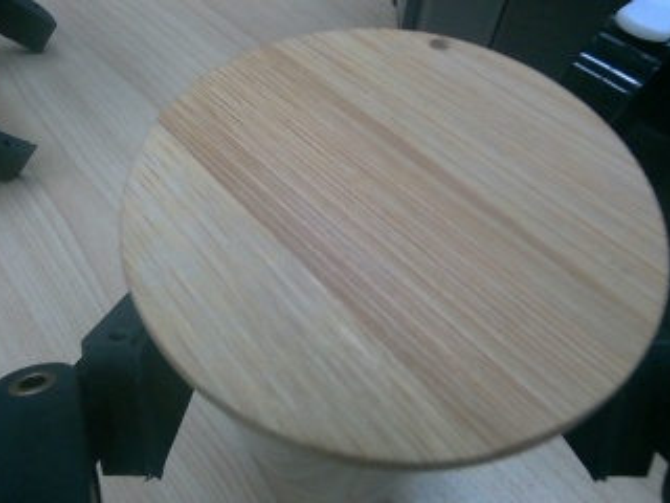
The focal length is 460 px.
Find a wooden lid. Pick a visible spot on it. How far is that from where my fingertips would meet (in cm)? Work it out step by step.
Where the fingertips would meet: pixel (353, 278), depth ≈ 11.2 cm
Wooden lid: pixel (392, 237), depth ≈ 6.3 cm
Forward = object depth - fingertip depth = 6.3 - 11.2 = -4.9 cm
Right of the fingertips ≈ 0.2 cm
Down from the fingertips ≈ -0.8 cm
Straight-line distance = √(forward² + right² + down²) = √((-4.9)² + 0.2² + (-0.8)²) = 5.0 cm
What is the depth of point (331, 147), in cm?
7.2
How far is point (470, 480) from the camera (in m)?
0.13
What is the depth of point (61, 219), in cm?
17.2
